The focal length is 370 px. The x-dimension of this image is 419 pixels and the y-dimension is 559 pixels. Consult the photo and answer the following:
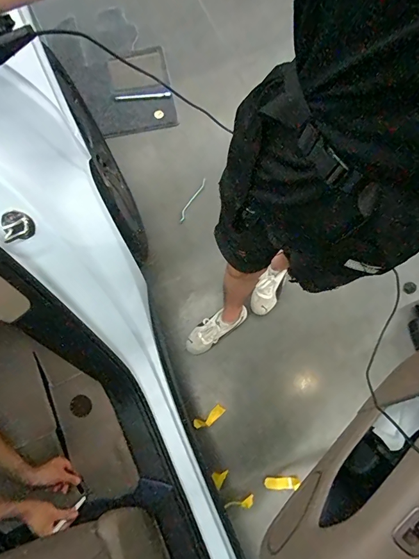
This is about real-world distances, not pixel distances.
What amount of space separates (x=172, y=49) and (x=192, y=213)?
2.653ft

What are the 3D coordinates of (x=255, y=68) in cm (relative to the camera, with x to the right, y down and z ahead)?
(21.7, -99.7, 174.1)

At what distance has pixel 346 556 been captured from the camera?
0.57 meters

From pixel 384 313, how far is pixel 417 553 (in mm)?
1033

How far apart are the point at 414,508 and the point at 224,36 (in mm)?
1911

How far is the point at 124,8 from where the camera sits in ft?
5.42

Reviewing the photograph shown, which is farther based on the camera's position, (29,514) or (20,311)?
(29,514)

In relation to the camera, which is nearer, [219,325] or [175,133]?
[219,325]

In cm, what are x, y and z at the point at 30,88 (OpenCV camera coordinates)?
(-30.2, -32.2, 62.0)

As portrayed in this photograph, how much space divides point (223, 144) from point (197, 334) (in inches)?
34.44

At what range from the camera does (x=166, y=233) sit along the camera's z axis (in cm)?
152.2

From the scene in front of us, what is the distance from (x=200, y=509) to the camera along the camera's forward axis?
1000 mm

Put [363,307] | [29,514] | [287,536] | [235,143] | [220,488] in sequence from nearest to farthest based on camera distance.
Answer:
1. [235,143]
2. [287,536]
3. [29,514]
4. [220,488]
5. [363,307]

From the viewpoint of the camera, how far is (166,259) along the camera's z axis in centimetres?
150.1

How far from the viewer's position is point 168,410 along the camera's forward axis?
42.78 inches

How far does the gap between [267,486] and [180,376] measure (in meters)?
0.50

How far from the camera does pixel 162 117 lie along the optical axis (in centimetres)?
160.5

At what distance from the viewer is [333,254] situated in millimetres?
562

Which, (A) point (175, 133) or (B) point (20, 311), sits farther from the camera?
(A) point (175, 133)

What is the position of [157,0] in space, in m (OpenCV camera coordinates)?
(-0.238, -1.270, 1.673)

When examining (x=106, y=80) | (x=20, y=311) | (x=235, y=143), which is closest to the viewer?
(x=235, y=143)

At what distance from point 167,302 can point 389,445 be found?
0.89 metres

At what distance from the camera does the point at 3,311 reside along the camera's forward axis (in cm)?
67.2
